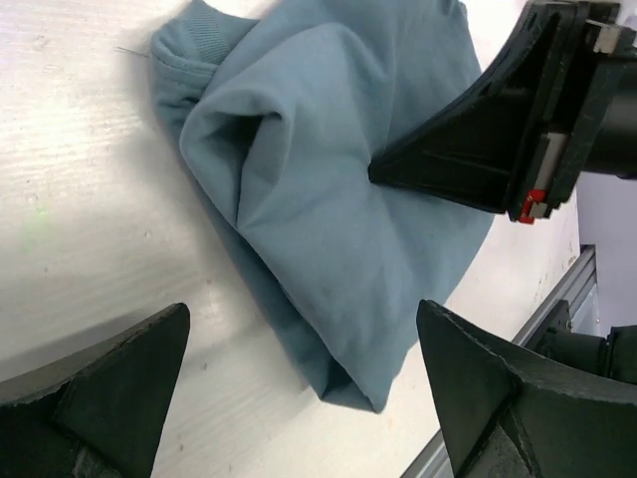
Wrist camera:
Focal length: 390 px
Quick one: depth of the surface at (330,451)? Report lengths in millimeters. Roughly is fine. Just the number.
241

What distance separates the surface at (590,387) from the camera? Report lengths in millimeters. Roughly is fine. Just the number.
67

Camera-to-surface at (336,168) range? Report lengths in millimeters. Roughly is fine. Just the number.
210

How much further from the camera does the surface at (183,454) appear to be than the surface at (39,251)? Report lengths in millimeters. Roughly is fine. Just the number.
38

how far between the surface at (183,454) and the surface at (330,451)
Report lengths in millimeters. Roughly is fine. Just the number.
101

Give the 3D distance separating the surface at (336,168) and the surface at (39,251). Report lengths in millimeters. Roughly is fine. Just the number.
137

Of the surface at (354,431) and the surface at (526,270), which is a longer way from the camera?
surface at (526,270)

